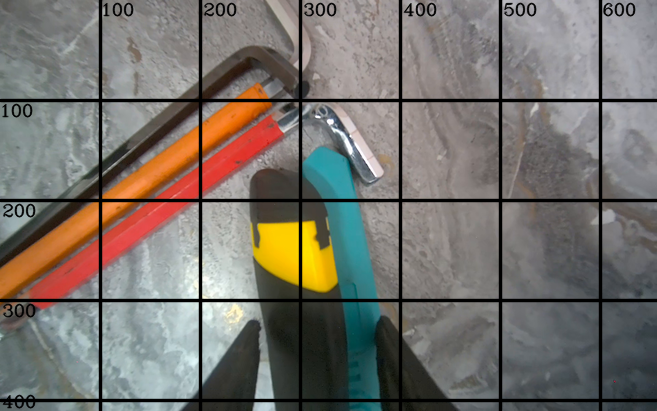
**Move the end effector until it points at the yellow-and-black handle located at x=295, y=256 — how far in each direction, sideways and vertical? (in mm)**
Left: 5 millimetres and up: 36 millimetres

